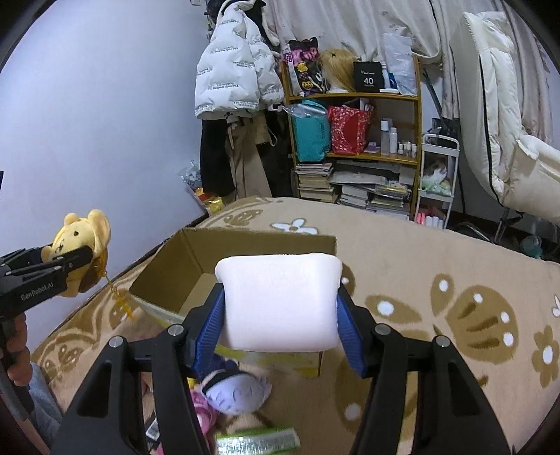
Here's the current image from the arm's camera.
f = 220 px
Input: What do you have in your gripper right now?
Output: Seemingly a plain white rounded object
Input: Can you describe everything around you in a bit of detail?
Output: I see an open tan box on a brown patterned cover, with a plain white shape in front of it between two dark, blurry jaws. Some purple and pink items lie nearby, and a black mechanical arm is beside something yellow and fuzzy on the left. Behind them are a shelf with bags, bottles and stacks of papers, some hanging clothes including a white puffy jacket, and a pale padded chair on the right.
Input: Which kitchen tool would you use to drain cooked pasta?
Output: A colander
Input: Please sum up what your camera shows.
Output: My camera shows a cluttered room with an open box on a patterned cover, and shelves and hanging clothes behind it.
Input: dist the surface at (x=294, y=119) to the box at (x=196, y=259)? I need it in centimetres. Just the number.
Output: 91.4
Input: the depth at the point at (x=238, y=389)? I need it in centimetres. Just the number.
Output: 17.7
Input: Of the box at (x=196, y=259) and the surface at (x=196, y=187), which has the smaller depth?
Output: box at (x=196, y=259)
